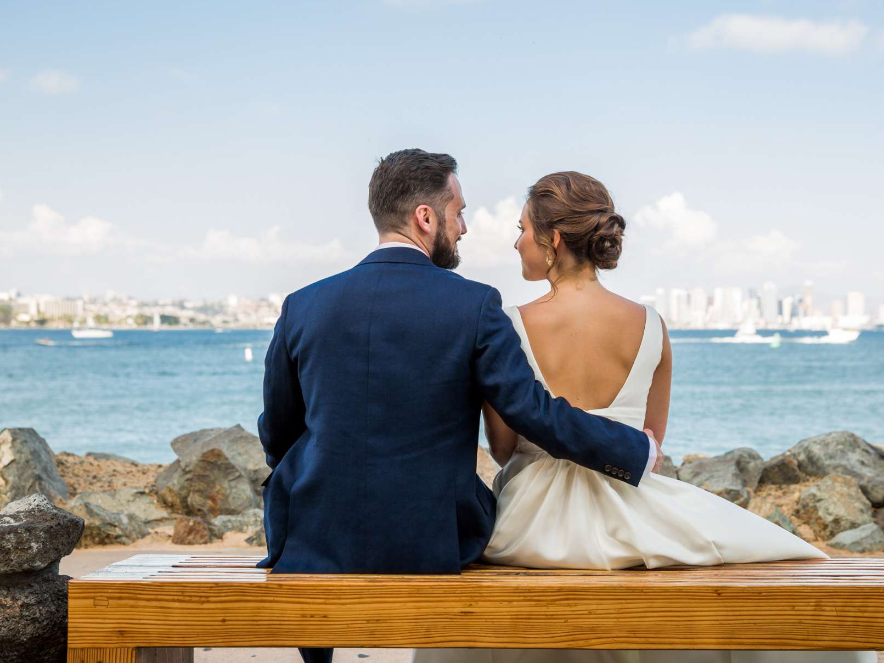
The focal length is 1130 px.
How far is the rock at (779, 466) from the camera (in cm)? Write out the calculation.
Endpoints: (759, 478), (805, 478)
Actual span ≈ 37.9 cm
Apparent span = 805 - 759 = 46 px
Distance from the camera = focal length * actual span / apparent span = 1130 * 37.9 / 46 = 931.0 cm
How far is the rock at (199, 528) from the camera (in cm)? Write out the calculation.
Endpoints: (171, 537), (221, 537)
Actual span ≈ 32.9 cm
Apparent span = 221 - 171 = 50 px
Distance from the camera = focal length * actual span / apparent span = 1130 * 32.9 / 50 = 743.5 cm
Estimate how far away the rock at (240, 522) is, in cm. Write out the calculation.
Endpoints: (211, 523), (263, 512)
Actual span ≈ 37.8 cm
Apparent span = sqrt((263 - 211)^2 + (523 - 512)^2) = 53 px
Distance from the camera = focal length * actual span / apparent span = 1130 * 37.8 / 53 = 805.9 cm
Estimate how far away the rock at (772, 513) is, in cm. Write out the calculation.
Endpoints: (750, 501), (797, 526)
Actual span ≈ 38.1 cm
Apparent span = sqrt((797 - 750)^2 + (526 - 501)^2) = 53 px
Distance from the camera = focal length * actual span / apparent span = 1130 * 38.1 / 53 = 812.3 cm
